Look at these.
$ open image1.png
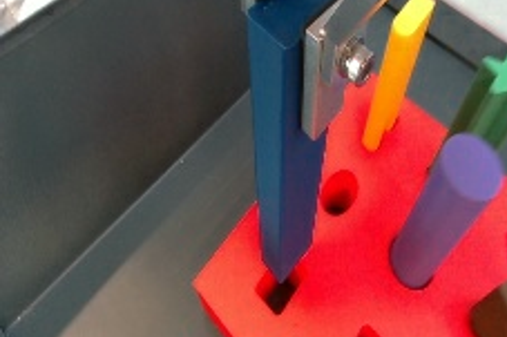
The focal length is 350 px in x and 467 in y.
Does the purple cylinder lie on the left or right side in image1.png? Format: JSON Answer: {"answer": "right"}
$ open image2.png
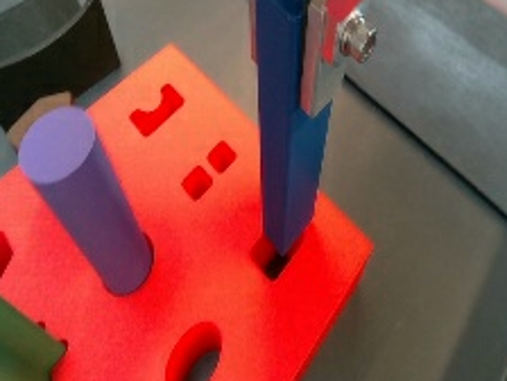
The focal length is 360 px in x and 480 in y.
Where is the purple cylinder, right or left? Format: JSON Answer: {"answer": "left"}
